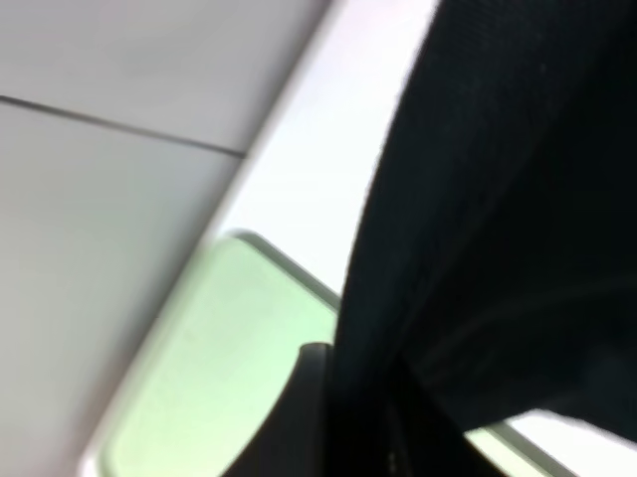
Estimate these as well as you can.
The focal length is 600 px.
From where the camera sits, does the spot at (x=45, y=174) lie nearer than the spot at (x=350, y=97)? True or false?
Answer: True
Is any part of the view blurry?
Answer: Yes, it is.
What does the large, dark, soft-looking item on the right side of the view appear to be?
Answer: Black fabric
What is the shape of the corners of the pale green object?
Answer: Rounded
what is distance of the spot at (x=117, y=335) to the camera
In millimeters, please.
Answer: Close to 520 millimetres.
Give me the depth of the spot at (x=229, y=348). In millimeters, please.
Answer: That's 505 millimetres.
